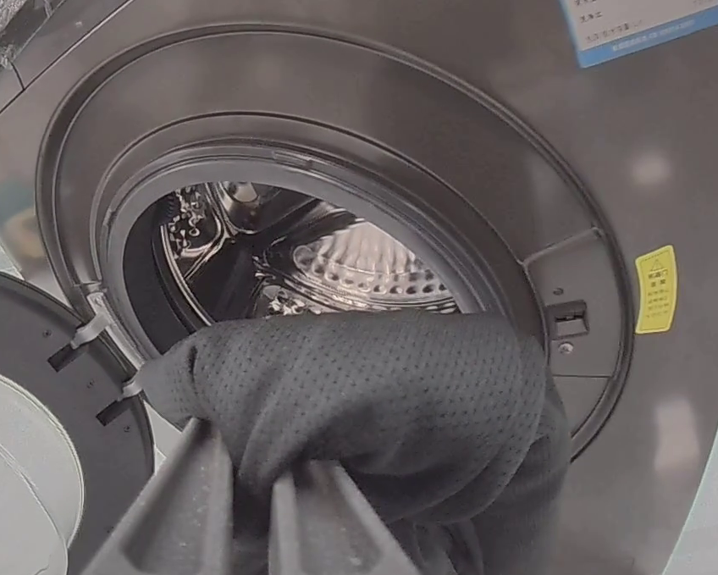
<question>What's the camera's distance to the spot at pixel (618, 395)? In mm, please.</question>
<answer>The camera is 271 millimetres from the spot at pixel (618, 395).</answer>
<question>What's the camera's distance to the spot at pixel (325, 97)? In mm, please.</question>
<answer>The camera is 197 millimetres from the spot at pixel (325, 97).</answer>
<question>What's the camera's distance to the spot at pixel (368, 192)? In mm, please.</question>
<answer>The camera is 223 millimetres from the spot at pixel (368, 192).</answer>
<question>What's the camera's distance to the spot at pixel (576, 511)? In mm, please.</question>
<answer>The camera is 371 millimetres from the spot at pixel (576, 511).</answer>
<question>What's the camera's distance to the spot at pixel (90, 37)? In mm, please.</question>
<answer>The camera is 186 millimetres from the spot at pixel (90, 37).</answer>
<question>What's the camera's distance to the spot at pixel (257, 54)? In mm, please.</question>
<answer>The camera is 185 millimetres from the spot at pixel (257, 54).</answer>
